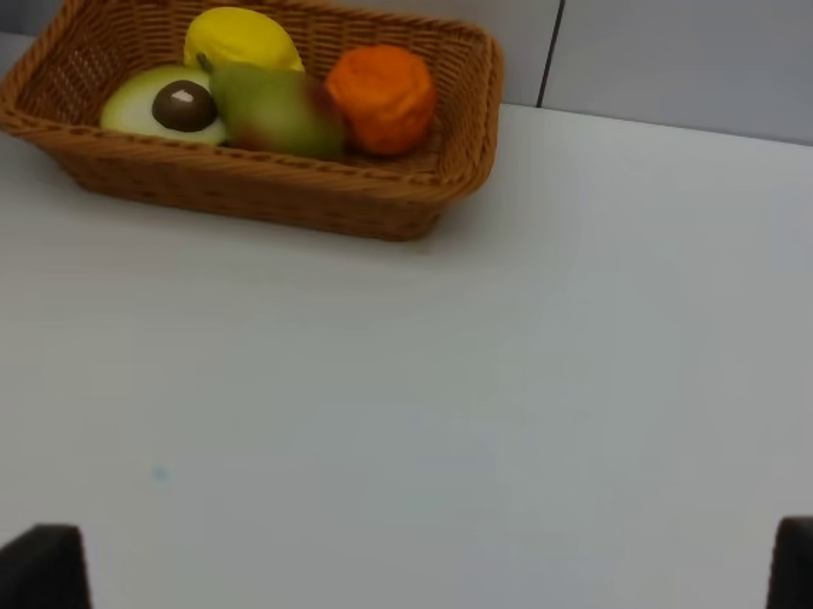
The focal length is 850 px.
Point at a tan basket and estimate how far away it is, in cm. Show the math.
Location: (251, 195)
Endpoints: (11, 69), (497, 142)
Apparent span = sqrt((497 - 11)^2 + (142 - 69)^2) = 491 px
Actual span ≈ 29.7 cm
Distance from the camera = focal length * actual span / apparent span = 850 * 29.7 / 491 = 51.4 cm
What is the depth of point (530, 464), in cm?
44.6
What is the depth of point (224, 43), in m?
0.557
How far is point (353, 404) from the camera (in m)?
0.462
